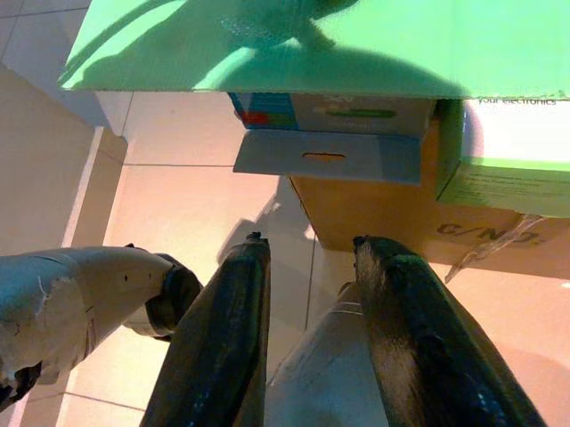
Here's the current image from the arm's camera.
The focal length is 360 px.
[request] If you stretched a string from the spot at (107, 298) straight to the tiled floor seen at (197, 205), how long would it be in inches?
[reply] 21.5
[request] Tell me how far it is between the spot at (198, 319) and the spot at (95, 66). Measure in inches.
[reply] 8.1
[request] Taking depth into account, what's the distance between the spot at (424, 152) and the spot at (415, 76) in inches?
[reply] 2.8
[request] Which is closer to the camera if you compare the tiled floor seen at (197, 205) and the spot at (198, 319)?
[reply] spot at (198, 319)
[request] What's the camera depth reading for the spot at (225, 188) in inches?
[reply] 31.8
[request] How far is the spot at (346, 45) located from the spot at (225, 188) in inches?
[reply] 25.6
